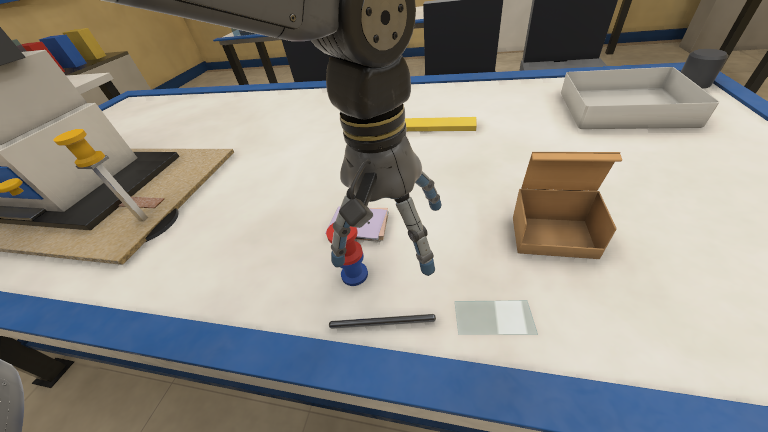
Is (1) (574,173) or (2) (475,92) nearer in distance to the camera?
(1) (574,173)

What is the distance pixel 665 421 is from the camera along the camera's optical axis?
37.4 cm

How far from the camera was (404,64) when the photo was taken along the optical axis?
0.244 m

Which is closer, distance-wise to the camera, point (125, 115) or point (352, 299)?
point (352, 299)

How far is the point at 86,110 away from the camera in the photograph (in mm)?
859

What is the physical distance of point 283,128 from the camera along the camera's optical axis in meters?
1.120

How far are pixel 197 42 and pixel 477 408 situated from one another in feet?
18.234

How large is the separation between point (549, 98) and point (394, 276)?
0.873 metres

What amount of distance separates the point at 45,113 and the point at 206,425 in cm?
109.1

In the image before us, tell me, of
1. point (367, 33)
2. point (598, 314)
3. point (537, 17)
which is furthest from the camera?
point (537, 17)

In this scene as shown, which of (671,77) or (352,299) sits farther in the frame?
(671,77)

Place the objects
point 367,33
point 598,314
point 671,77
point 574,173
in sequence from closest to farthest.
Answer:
point 367,33 → point 598,314 → point 574,173 → point 671,77

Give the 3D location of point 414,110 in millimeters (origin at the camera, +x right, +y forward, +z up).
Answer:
(108, 1101, 375)

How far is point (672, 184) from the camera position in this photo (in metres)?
0.679

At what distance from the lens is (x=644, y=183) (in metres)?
0.692

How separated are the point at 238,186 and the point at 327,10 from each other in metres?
0.785

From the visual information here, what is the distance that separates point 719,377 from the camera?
16.07 inches

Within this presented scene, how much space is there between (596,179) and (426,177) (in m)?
0.384

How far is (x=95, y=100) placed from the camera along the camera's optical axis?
2898 mm

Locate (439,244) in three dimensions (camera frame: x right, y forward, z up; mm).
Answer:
(113, 633, -58)

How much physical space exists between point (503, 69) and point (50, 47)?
13.857ft

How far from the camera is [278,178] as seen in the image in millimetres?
883

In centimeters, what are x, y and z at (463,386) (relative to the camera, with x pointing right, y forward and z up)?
(11.0, 42.8, -23.6)
